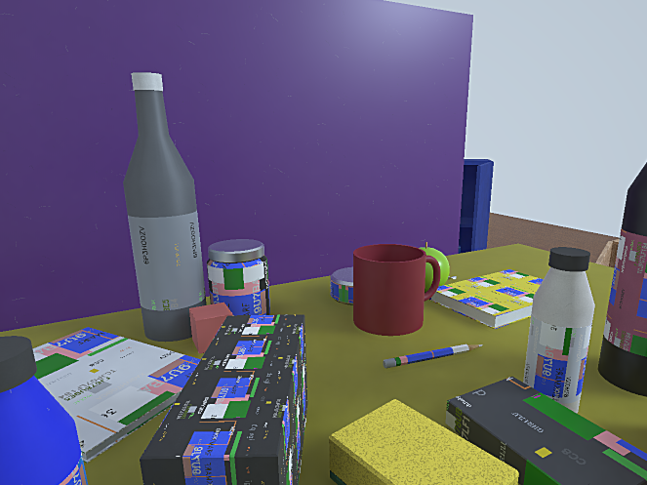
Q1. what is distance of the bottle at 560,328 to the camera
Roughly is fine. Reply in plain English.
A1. It's roughly 35 cm from the lens.

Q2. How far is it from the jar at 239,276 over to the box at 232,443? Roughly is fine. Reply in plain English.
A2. Best guess: 33 cm.

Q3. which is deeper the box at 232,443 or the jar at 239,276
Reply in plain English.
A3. That would be the jar.

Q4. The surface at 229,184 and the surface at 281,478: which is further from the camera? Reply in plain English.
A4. The surface at 229,184 is deeper.

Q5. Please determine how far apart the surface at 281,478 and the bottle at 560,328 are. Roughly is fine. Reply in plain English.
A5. Looks like 25 cm.

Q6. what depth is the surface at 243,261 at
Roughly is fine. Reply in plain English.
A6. Roughly 54 cm from the viewpoint.

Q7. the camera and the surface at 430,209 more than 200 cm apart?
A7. no

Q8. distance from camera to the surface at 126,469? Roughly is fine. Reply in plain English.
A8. 33 cm or so.

